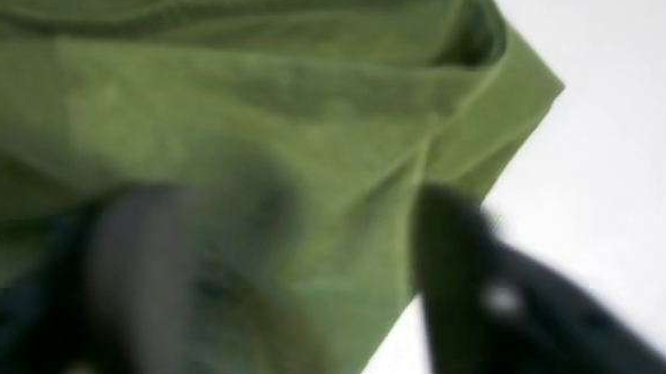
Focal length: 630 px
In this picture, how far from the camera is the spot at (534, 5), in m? 0.244 m or so.
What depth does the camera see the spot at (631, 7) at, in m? Estimated at 0.251 m.
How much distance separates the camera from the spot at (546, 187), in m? 0.244 m from the camera.
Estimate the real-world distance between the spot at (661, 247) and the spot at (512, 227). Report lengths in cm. approx 6.2 cm
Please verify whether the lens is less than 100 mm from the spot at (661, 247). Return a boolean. False
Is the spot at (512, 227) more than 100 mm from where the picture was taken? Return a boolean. True
